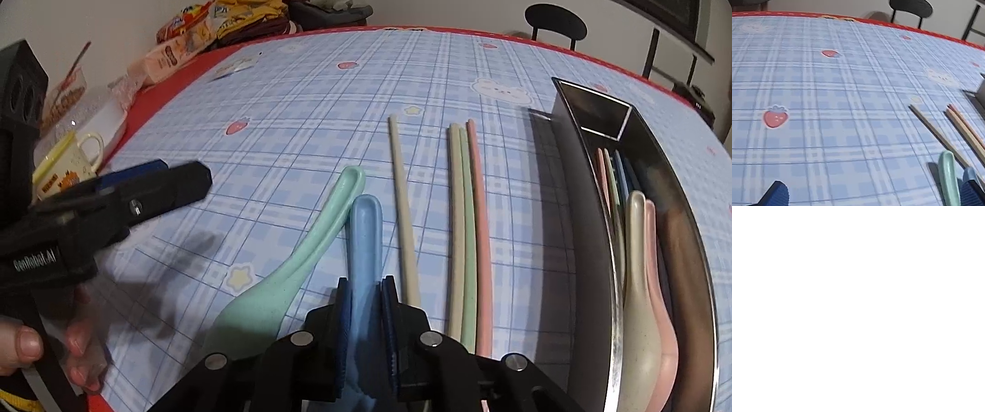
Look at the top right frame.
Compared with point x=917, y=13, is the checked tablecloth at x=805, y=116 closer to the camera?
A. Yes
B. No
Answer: A
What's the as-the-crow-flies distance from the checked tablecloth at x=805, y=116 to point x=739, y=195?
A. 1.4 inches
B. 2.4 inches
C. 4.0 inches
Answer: C
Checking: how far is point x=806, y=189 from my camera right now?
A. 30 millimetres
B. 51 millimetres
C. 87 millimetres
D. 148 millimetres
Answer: D
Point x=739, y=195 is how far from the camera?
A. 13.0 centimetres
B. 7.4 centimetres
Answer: A
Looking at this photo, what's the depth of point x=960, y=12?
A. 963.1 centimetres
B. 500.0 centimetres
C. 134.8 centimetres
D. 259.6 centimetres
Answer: C
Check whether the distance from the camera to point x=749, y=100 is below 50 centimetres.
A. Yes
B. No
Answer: A
